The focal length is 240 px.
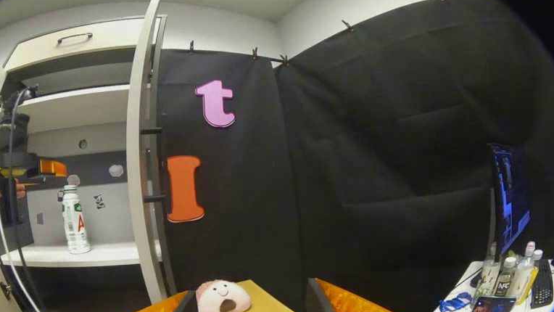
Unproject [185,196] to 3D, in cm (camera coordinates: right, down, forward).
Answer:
(-38.7, 19.1, 91.2)

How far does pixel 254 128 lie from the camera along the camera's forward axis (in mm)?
1146

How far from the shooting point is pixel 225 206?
1.00 m

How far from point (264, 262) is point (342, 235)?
416mm

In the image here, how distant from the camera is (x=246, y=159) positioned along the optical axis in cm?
109.1

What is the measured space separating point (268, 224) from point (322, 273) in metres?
0.40

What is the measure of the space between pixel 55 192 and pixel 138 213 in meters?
0.67

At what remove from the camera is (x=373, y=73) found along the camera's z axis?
914 millimetres

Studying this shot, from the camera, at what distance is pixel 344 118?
40.37 inches

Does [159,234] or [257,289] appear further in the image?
[257,289]

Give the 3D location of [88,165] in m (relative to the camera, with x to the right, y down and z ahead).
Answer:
(-0.639, 0.011, 0.604)

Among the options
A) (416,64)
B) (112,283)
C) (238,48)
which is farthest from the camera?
(238,48)

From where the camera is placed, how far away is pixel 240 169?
106.9 centimetres

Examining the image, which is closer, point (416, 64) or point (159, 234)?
point (159, 234)

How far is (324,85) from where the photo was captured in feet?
3.69

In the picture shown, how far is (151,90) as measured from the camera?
0.48 metres

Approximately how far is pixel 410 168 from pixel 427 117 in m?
0.23
